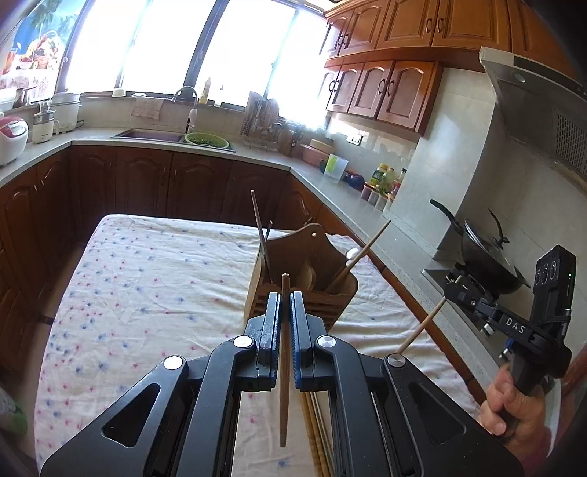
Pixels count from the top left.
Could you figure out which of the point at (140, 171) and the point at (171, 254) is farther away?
the point at (140, 171)
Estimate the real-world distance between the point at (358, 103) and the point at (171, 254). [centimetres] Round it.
~137 cm
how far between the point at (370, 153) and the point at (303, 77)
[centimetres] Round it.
~99 cm
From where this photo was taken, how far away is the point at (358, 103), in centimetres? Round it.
~118 cm
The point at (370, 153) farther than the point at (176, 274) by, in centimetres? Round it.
~106 cm
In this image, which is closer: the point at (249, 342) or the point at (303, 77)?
the point at (249, 342)
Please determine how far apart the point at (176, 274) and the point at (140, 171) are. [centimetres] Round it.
~101 cm
